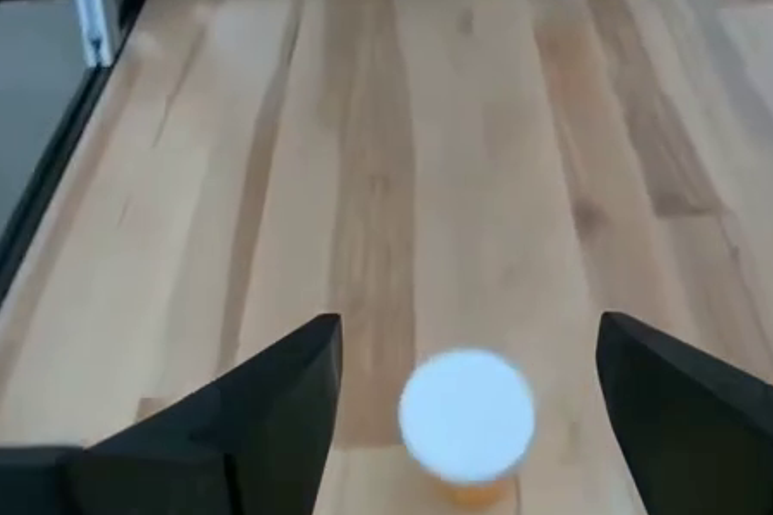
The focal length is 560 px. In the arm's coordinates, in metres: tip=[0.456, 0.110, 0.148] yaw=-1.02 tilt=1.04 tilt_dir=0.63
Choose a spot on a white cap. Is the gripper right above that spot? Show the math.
White cap: at (469, 405)
Where the gripper would land: (487, 470)
Gap right in the picture ~ -0.005 m
Gap up in the picture ~ 0.021 m
Picture right, in the arm's axes = (cos(yaw), sin(yaw)) = (cos(-1.02), sin(-1.02)) = (0.523, -0.852)
Picture up, in the arm's axes = (-sin(yaw), cos(yaw)) = (0.852, 0.523)
Move = gap right * picture right + gap up * picture up = -0.005 * (0.523, -0.852) + 0.021 * (0.852, 0.523) = (0.015, 0.015) m
New position = tip + move = (0.456, 0.110) + (0.015, 0.015) = (0.471, 0.125) m
Length of the move = sqrt(0.015**2 + 0.015**2) = 0.021 m
Lined up (within 0.02 m)? 0.021 >= 0.02, so no
